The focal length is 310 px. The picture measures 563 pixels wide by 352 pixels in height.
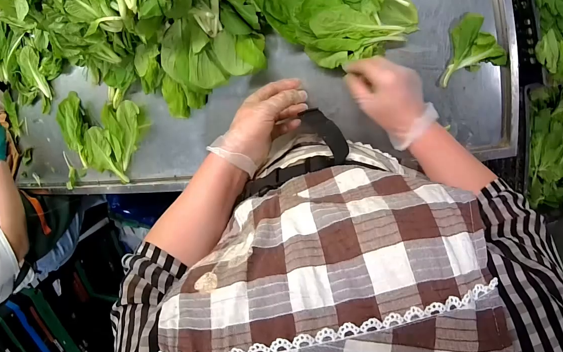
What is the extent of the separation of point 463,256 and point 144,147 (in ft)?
1.925

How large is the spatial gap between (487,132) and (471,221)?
35.0cm

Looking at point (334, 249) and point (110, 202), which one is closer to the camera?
point (334, 249)

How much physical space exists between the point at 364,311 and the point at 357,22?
0.398 meters

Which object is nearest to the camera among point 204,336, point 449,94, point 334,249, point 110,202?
point 204,336

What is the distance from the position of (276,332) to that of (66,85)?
0.702 m

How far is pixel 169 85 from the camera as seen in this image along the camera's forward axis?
49.7 centimetres

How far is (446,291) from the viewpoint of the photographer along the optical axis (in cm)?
17.1

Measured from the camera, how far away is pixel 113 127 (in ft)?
1.835

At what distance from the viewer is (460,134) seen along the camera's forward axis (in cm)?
47.0

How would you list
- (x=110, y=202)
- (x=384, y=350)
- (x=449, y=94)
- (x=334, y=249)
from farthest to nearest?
(x=110, y=202) > (x=449, y=94) > (x=334, y=249) > (x=384, y=350)

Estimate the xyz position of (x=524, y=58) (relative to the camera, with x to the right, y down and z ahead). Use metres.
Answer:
(0.588, -0.269, 0.531)

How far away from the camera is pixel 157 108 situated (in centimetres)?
55.4

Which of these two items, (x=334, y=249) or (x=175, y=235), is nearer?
(x=334, y=249)

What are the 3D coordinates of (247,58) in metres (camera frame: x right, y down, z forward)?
(-0.053, -0.175, 0.438)

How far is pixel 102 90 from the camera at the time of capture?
1.811ft

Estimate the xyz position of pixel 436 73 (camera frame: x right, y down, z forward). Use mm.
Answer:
(260, -167, 447)

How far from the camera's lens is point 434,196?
22.5cm

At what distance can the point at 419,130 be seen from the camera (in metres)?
0.362

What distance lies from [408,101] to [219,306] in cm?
31.7

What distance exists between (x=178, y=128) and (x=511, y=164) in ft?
3.018

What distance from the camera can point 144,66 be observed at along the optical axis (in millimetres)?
467
